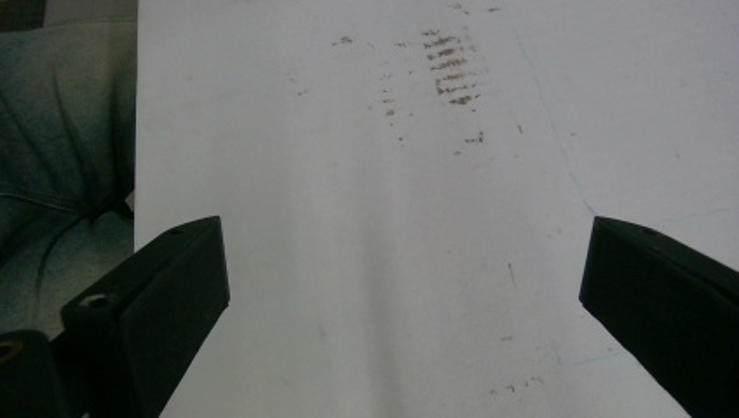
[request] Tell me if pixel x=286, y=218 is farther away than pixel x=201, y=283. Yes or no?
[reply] yes
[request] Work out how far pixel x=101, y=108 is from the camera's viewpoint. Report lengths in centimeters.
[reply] 41.9 cm
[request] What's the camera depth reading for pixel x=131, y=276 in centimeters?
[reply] 6.7 cm
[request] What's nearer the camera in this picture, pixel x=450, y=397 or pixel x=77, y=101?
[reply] pixel x=450, y=397
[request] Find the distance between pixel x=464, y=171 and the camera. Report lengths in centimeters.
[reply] 26.4 cm
